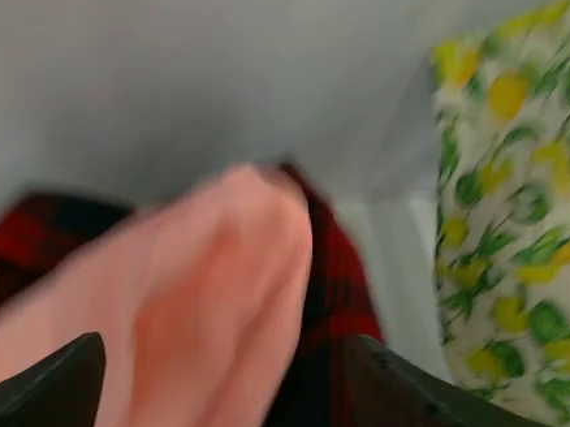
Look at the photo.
Operator: How much further along its pointing direction must the tool tip go to reach the level of the skirt at x=194, y=406 (inches)?
Robot: 0.4 inches
Operator: how far left or right do the fingers have to go to be in line with the skirt at x=194, y=406
(Unit: inches)
Robot: Left 0.6 inches
